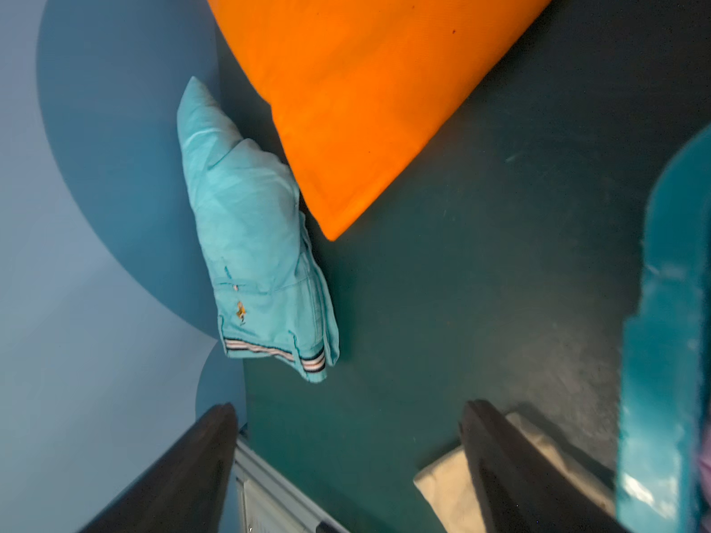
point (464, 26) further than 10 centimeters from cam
yes
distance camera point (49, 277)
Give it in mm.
About 331 millimeters from the camera.
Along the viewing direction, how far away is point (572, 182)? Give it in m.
Roughly 0.192 meters.
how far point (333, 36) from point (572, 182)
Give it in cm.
About 20.8 centimeters, straight-line.
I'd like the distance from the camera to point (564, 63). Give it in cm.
The depth is 18.8 centimeters.
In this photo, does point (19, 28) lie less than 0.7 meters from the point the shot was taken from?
yes
